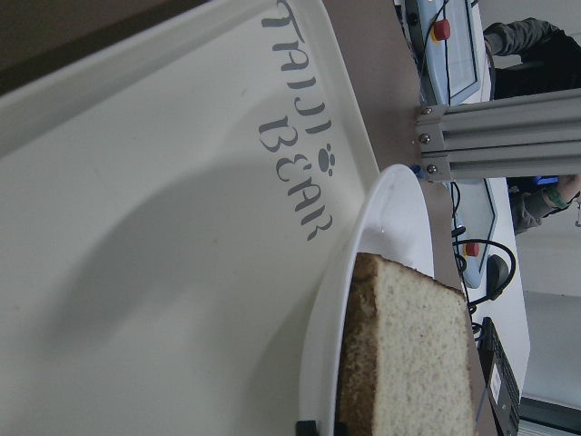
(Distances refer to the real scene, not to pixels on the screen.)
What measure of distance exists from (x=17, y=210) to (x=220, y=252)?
0.088 metres

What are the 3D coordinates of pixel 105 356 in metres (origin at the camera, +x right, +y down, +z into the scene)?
(-0.069, 0.050, 0.157)

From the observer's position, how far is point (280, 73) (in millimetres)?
234

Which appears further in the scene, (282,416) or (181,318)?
(282,416)

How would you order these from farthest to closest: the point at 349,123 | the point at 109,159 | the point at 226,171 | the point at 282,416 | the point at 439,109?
the point at 439,109 > the point at 349,123 > the point at 282,416 > the point at 226,171 > the point at 109,159

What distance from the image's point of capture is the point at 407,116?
0.372m

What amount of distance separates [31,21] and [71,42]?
0.013 metres

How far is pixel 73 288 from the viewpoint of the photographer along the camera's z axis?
14.7 centimetres

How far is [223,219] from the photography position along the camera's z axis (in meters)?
0.203

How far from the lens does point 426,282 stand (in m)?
0.204

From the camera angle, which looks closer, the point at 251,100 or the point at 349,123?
the point at 251,100

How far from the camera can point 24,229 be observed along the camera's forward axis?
0.135m

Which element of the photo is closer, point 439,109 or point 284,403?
point 284,403

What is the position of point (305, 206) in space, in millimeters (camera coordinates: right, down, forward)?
(9, -8, 254)

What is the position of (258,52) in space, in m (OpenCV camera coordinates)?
(-0.017, -0.088, 0.220)

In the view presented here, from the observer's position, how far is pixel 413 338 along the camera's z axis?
7.30 inches

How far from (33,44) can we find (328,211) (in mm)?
181

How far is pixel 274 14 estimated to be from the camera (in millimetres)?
230

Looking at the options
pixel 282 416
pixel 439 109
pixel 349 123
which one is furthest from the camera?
pixel 439 109

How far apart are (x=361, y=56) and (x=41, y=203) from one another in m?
0.243

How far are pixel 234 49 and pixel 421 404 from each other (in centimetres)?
18.4

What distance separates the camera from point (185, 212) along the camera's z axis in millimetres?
185

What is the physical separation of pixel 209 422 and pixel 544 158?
32.3 cm
